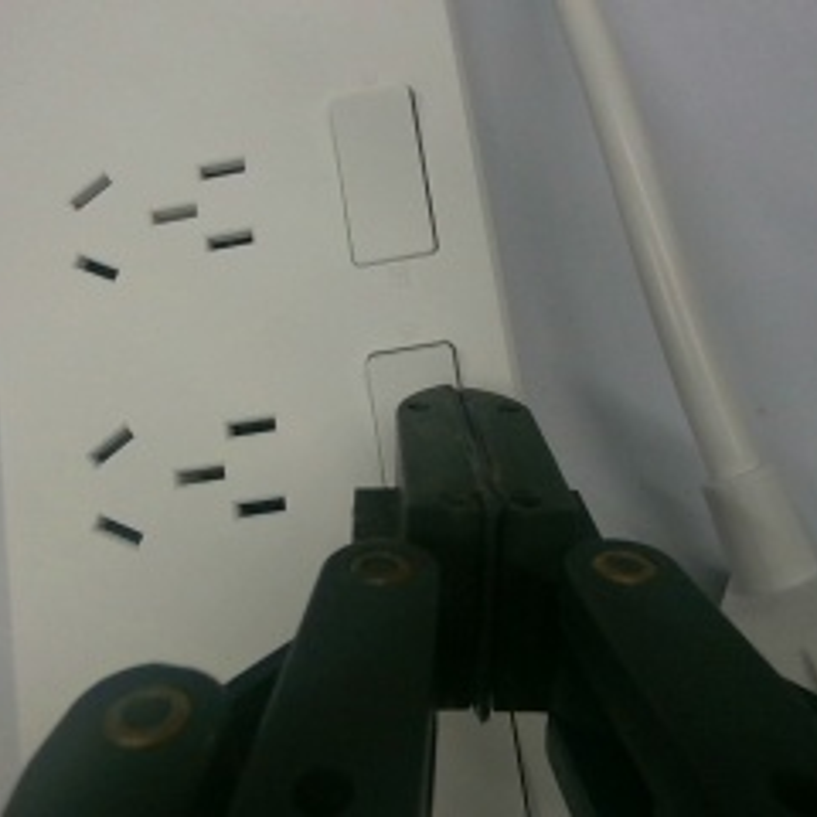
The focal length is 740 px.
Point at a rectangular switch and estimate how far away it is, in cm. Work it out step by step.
Pixel: (372, 117)
Opposite edges: (368, 94), (395, 256)
Apparent size = sqrt((395 - 368)**2 + (256 - 94)**2) = 164 px
Real size ~ 2.8 cm
Depth = focal length * real size / apparent size = 740 * 2.8 / 164 = 12.6 cm
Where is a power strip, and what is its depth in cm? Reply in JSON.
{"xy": [243, 263], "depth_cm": 12.1}
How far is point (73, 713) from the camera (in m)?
0.06
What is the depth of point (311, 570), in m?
0.11
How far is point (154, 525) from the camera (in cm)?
11.7
